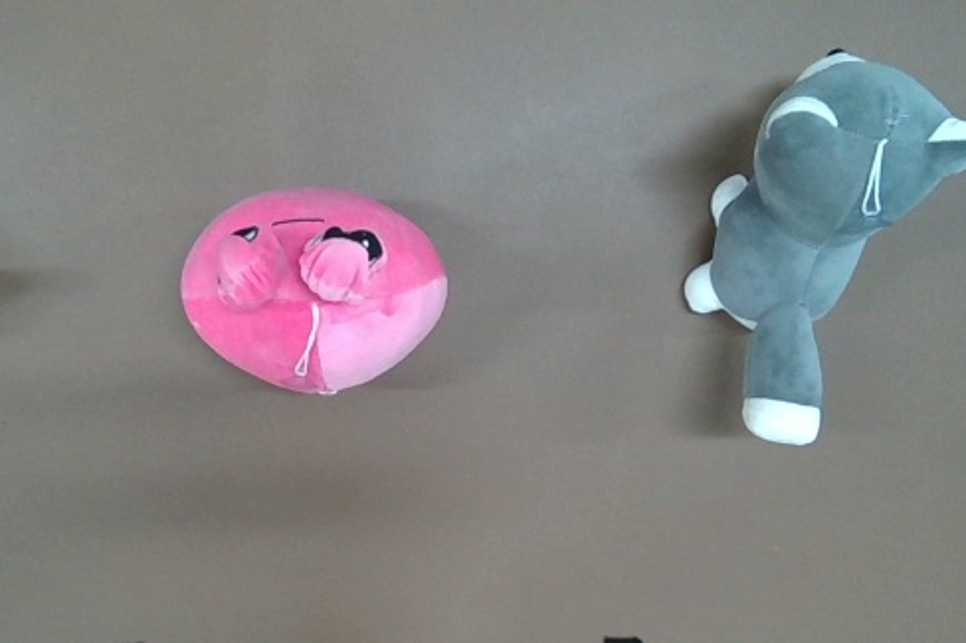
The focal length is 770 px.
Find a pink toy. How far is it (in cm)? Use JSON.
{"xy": [311, 283], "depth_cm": 45.7}
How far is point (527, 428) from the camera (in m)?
0.659
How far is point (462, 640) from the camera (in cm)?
69.7
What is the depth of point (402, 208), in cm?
62.7
